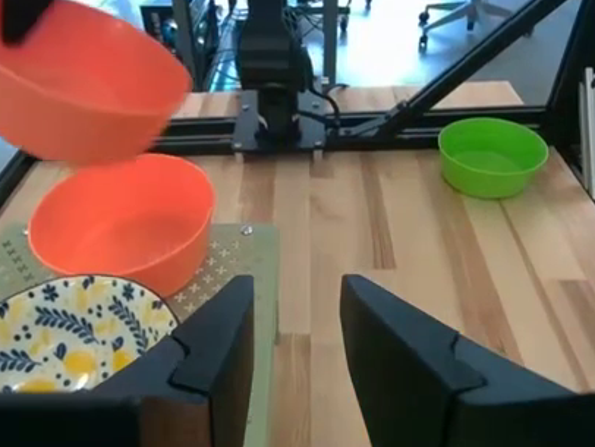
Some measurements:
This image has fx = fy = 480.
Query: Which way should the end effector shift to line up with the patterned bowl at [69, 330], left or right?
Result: left
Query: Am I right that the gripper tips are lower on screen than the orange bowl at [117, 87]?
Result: yes
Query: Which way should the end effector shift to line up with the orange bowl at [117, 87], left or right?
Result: left
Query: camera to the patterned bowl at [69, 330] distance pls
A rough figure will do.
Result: 10 in
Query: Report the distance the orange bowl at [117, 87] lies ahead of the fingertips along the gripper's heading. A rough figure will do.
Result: 8 in
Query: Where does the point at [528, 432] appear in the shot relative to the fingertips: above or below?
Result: below
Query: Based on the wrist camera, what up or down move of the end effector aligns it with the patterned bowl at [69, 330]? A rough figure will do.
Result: 3 in down
